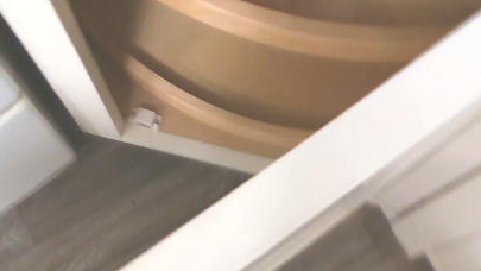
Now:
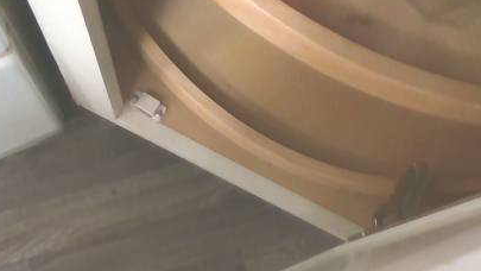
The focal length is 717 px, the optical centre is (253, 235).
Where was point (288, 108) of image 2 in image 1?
[266, 90]
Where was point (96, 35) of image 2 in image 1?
[89, 65]
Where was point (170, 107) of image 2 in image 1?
[165, 115]
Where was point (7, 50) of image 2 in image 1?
[19, 97]
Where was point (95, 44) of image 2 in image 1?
[90, 73]
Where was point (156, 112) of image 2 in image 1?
[153, 122]
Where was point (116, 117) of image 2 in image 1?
[121, 135]
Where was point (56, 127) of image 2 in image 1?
[71, 157]
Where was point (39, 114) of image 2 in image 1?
[55, 148]
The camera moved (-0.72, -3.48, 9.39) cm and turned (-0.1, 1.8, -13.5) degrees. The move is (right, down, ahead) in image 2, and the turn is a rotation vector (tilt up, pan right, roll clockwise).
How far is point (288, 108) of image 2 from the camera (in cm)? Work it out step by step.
Match in image 1: (266, 90)
Lens distortion: small
Without the rotation = (266, 90) rotated by (0.1, -1.8, 13.5) degrees = (277, 93)
Shift in y = 93 - 108 = -15 px
Pixels from centre = 93 - 235 = -142 px
Depth = (focal length × move down - pixels from centre × move ahead) / shift = (717 × (-3.48) - (-142) × 9.39) / (-15) = (-2495.16 - (-1333.38)) / (-15) = -1161.78 / (-15) = 77.5 cm
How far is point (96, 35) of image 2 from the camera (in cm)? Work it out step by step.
Match in image 1: (89, 65)
Lens distortion: small
Without the rotation = (89, 65) rotated by (0.1, -1.8, 13.5) degrees = (110, 26)
Shift in x = 110 - 96 = 14 px
Pixels from centre = 110 - 253 = -143 px
Depth = (focal length × move right - pixels from centre × move ahead) / shift = (717 × (-0.72) - (-143) × 9.39) / 14 = (-516.24 - (-1342.77)) / 14 = 826.53 / 14 = 59.0 cm
